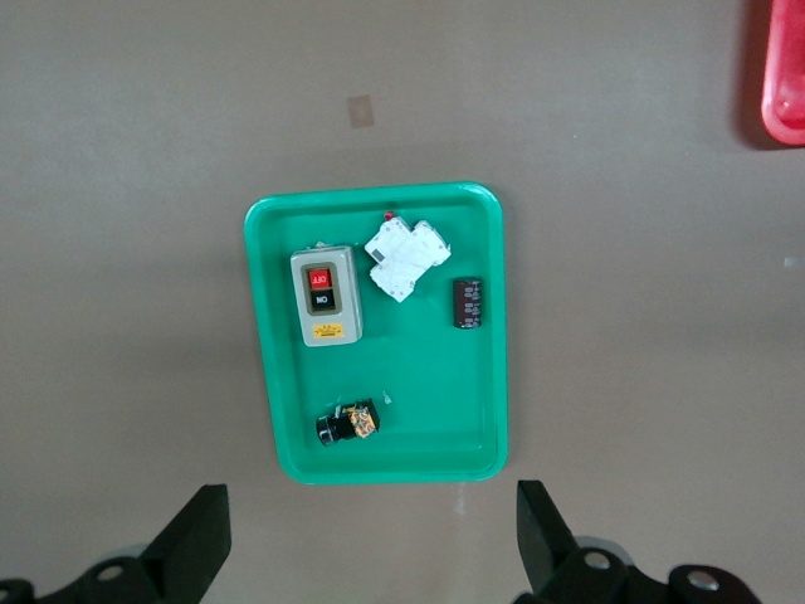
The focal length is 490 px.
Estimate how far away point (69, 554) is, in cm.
65.7
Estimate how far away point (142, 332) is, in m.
0.564
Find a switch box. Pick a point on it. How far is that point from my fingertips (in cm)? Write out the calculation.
Where the fingertips would meet: pixel (375, 491), depth ≈ 16.4 cm
Switch box: pixel (325, 277), depth ≈ 48.1 cm
Ahead = object depth − fingertip depth = 48.1 − 16.4 = 31.7 cm
Right of the fingertips ≈ -7.0 cm
Down from the fingertips ≈ -9.2 cm
Distance = √(ahead² + right² + down²) = √(31.7² + (-7.0)² + (-9.2)²) = 33.7 cm
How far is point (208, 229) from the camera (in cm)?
52.7
